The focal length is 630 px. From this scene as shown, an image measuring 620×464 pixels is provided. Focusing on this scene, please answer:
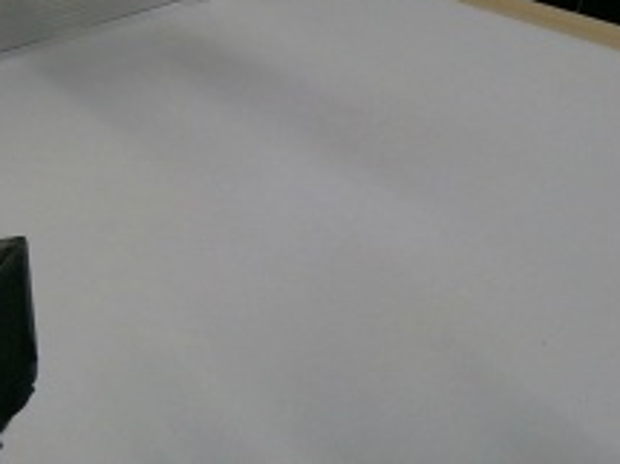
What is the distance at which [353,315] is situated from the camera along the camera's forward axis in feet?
0.728

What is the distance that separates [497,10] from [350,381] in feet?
1.141

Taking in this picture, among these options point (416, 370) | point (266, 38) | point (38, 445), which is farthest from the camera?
point (266, 38)

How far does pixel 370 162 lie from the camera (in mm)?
296

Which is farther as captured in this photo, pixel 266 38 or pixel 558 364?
pixel 266 38

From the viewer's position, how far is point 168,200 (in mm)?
274

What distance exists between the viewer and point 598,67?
14.82 inches

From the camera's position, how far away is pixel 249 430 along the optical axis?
187 mm

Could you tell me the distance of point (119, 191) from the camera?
27.8 cm

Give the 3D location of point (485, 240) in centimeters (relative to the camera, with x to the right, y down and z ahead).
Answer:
(6.9, 0.3, 25.3)

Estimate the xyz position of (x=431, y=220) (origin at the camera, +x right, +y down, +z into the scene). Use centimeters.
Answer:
(5.0, -0.5, 26.4)

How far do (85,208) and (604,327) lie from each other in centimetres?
20.8

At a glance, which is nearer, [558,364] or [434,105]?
[558,364]

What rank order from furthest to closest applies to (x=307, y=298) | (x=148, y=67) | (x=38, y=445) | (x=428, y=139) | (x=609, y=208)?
(x=148, y=67) → (x=428, y=139) → (x=609, y=208) → (x=307, y=298) → (x=38, y=445)

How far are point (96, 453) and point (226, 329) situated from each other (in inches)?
2.28

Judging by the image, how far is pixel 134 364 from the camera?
8.07 inches

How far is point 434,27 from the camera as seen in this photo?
0.423 metres

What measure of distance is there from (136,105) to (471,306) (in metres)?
0.213

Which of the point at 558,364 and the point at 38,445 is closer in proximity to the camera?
the point at 38,445

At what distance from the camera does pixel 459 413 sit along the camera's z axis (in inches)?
7.56

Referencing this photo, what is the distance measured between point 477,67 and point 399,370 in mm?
232

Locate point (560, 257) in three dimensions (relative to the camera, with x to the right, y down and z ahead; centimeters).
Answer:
(9.6, 1.0, 24.7)

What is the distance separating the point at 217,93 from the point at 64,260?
0.146m
